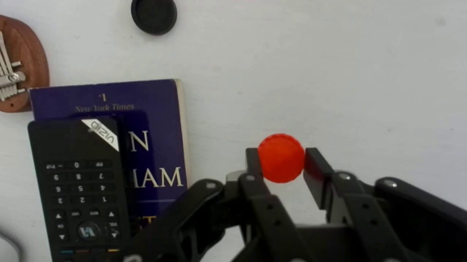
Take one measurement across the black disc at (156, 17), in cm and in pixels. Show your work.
Actual size ~ 3.1 cm
Endpoints: (132, 17), (176, 17)
Size in pixels = 176 - 132 = 44 px
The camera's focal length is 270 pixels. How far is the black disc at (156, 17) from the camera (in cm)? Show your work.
Depth = focal length * actual size / size in pixels = 270 * 3.1 / 44 = 19.0 cm
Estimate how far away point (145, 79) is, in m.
0.205
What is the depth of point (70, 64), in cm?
20.6
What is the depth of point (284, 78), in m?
0.200
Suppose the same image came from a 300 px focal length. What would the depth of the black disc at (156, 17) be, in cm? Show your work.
Depth = focal length * actual size / size in pixels = 300 * 3.1 / 44 = 21.1 cm
